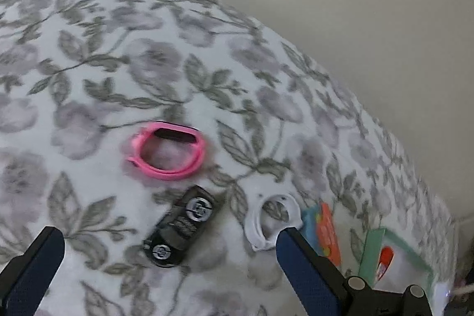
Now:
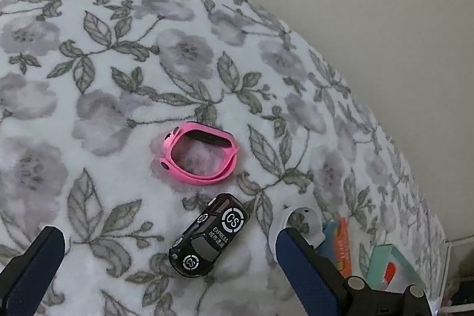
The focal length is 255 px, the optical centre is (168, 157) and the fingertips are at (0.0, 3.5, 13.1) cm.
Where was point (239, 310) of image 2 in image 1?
[219, 300]
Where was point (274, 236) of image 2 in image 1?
[251, 226]
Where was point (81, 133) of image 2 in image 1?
[59, 141]
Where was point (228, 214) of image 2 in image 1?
[195, 204]
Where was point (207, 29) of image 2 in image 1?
[175, 34]
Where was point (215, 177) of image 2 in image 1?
[182, 171]
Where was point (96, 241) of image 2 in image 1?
[74, 236]
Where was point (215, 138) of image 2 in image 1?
[181, 135]
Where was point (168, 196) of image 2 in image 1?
[139, 192]
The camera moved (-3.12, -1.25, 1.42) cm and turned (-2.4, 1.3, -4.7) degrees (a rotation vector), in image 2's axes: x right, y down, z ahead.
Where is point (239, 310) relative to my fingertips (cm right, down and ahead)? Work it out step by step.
Match in image 1: (219, 300)
Lens distortion: too large to triangulate
Depth ≈ 18.4 cm
Right of the camera ≈ 6.0 cm
Down from the camera ≈ 13.1 cm
Offset = (right, down, depth) − fingertips = (6.0, 13.1, 18.4) − (0.0, 3.5, 13.1) = (6.0, 9.6, 5.3) cm
Between the fingers? no
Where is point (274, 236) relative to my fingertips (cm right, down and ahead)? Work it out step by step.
Match in image 1: (251, 226)
Lens distortion: too large to triangulate
Depth ≈ 20.3 cm
Right of the camera ≈ 9.3 cm
Down from the camera ≈ 7.0 cm
Offset = (right, down, depth) − fingertips = (9.3, 7.0, 20.3) − (0.0, 3.5, 13.1) = (9.3, 3.5, 7.2) cm
Between the fingers? no
